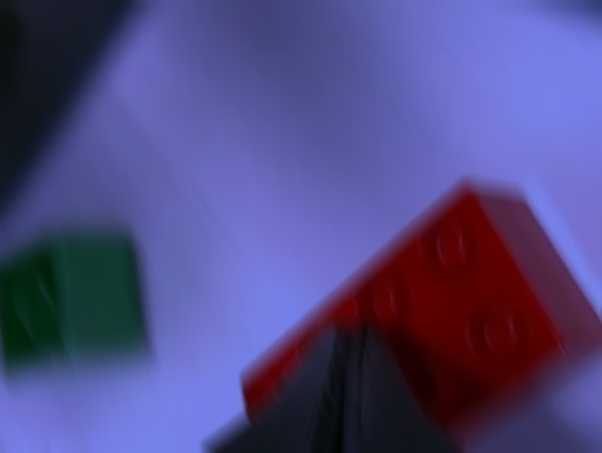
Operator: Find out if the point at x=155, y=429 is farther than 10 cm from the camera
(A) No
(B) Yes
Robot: B
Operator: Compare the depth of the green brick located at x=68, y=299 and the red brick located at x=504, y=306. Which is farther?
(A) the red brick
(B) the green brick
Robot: B
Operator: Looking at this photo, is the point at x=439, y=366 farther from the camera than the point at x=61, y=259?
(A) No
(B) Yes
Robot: A
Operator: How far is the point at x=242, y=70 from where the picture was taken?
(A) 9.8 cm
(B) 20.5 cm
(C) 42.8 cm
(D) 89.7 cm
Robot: B
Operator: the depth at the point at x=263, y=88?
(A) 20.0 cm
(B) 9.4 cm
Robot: A
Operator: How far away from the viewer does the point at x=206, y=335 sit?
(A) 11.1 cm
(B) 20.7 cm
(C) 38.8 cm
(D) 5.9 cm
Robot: B
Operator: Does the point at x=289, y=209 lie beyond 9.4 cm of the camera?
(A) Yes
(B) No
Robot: A
